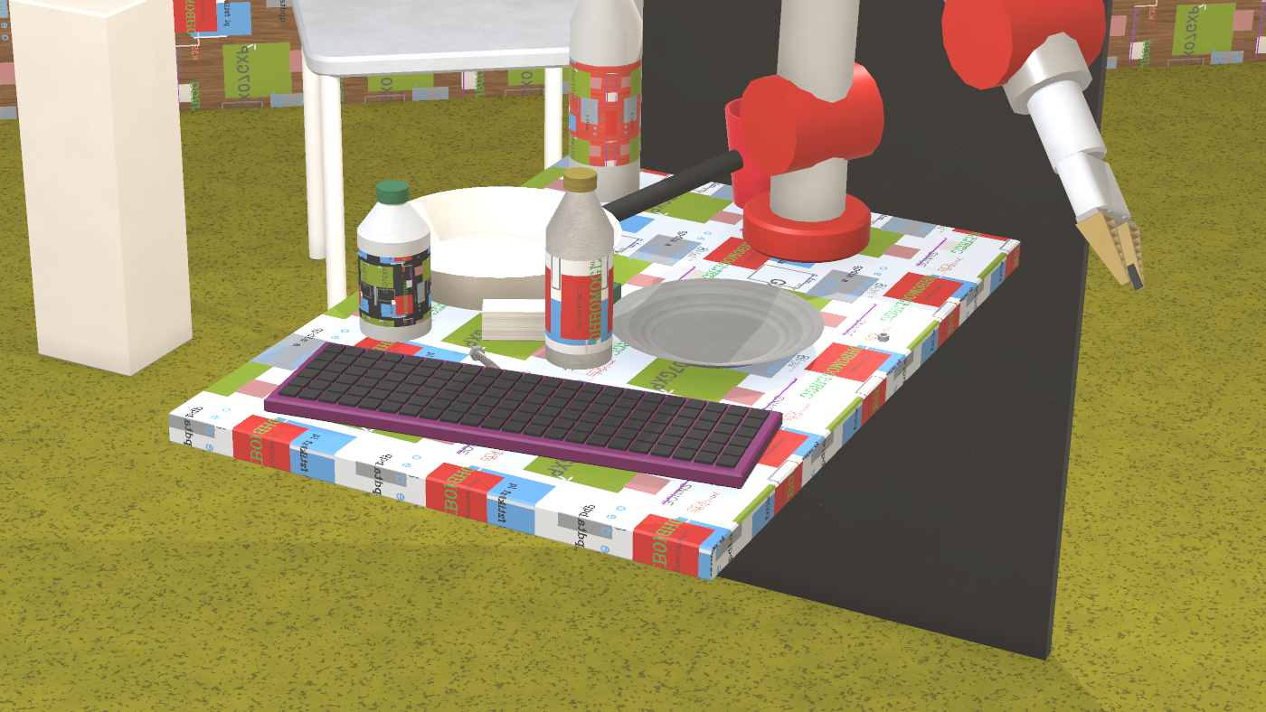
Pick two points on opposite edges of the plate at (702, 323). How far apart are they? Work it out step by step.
True size ≈ 19.6 cm
Edge pixels: (613, 323), (824, 323)
Size in the image = 824 - 613 = 211 px
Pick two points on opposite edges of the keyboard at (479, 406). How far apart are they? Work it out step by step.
True size ≈ 43.3 cm
Edge pixels: (288, 377), (764, 451)
Size in the image = sqrt((764 - 288)^2 + (451 - 377)^2) = 482 px
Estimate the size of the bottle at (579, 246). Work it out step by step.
True size ≈ 18.6 cm
Edge pixels: (579, 167), (579, 369)
Size in the image = 369 - 167 = 202 px
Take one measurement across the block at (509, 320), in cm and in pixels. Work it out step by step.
True size ≈ 5.8 cm
Edge pixels: (482, 320), (544, 320)
Size in the image = 544 - 482 = 62 px
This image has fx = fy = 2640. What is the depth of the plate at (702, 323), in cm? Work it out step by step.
Depth = focal length * true size / size in the image = 2640 * 19.6 / 211 = 245.2 cm
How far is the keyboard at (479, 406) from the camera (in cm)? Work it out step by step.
Depth = focal length * true size / size in the image = 2640 * 43.3 / 482 = 237.2 cm
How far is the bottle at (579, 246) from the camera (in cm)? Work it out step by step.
Depth = focal length * true size / size in the image = 2640 * 18.6 / 202 = 243.1 cm
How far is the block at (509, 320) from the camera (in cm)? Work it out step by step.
Depth = focal length * true size / size in the image = 2640 * 5.8 / 62 = 247.0 cm
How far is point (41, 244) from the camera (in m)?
3.769
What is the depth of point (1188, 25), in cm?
514.5
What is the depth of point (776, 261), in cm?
264.1
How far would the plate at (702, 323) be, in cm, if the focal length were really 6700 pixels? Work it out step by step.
Depth = focal length * true size / size in the image = 6700 * 19.6 / 211 = 622.4 cm
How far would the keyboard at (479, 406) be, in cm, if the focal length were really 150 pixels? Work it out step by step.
Depth = focal length * true size / size in the image = 150 * 43.3 / 482 = 13.5 cm
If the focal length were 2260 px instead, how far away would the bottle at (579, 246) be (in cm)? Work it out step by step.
Depth = focal length * true size / size in the image = 2260 * 18.6 / 202 = 208.1 cm
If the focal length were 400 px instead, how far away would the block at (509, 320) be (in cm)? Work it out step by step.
Depth = focal length * true size / size in the image = 400 * 5.8 / 62 = 37.4 cm
